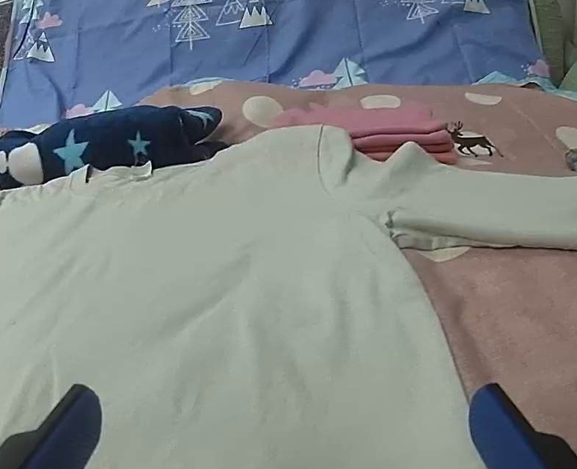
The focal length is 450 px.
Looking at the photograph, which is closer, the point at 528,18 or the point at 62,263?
the point at 62,263

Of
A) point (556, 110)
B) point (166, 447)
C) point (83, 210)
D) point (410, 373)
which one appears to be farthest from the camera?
point (556, 110)

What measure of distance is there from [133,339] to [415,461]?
0.551 feet

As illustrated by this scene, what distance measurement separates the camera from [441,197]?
34.4 centimetres

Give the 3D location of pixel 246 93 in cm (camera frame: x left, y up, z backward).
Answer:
(7.1, 24.3, -75.1)

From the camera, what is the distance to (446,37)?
1043 mm

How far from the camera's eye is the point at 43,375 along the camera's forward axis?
0.223 metres

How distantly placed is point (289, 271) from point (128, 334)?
0.356ft

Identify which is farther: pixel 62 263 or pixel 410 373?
pixel 62 263

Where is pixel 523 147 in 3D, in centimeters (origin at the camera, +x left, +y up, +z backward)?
(-35.4, 13.4, -60.9)

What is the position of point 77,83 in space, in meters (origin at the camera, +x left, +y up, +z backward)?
(0.551, 0.402, -1.046)

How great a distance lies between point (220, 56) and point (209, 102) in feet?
1.222

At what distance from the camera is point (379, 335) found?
0.751 feet

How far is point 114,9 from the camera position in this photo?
104.3 cm

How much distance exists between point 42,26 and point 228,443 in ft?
4.213

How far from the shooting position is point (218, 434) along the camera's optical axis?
190 millimetres

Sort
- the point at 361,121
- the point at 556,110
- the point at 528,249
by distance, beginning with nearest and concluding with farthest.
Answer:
the point at 528,249 < the point at 361,121 < the point at 556,110

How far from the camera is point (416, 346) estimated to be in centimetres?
21.6

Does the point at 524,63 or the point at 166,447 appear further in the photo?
the point at 524,63

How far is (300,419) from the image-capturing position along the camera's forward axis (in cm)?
19.4

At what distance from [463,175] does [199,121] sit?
1.137 ft

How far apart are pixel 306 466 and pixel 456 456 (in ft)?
0.214

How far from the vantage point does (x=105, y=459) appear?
0.178 metres
